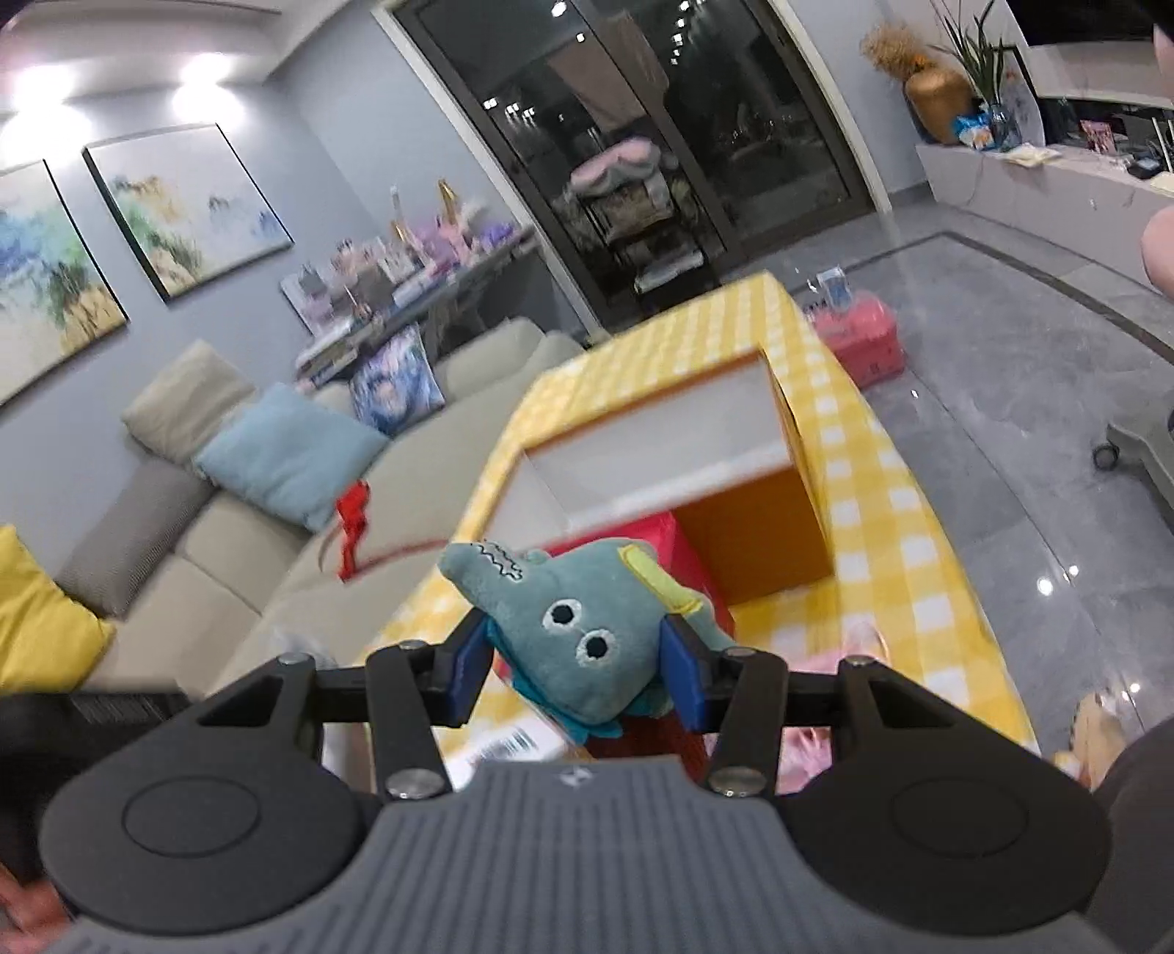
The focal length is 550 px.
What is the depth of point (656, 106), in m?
2.16
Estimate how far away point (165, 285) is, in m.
1.31
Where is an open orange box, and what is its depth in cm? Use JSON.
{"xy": [704, 470], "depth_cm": 58.3}
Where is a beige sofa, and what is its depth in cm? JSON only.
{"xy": [243, 529], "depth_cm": 117.6}
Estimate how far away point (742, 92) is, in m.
2.08
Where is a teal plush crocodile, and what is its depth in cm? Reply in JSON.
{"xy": [569, 624], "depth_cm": 13.6}
